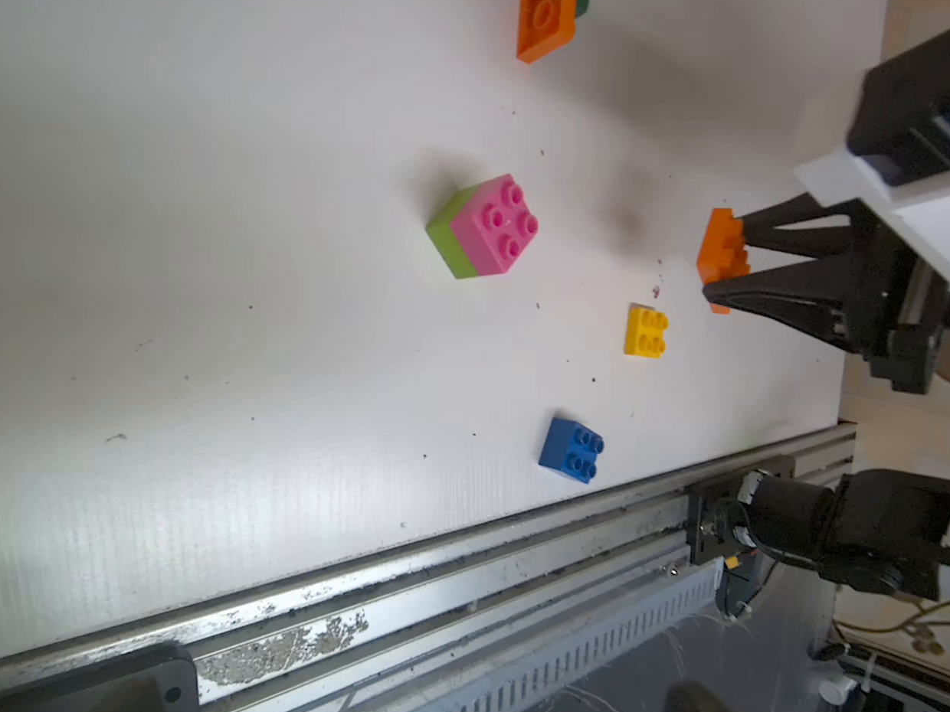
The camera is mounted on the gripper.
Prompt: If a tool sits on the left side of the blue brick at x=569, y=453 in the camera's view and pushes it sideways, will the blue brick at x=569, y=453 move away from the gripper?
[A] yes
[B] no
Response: A

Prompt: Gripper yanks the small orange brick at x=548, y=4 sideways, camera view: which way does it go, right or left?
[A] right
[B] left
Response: B

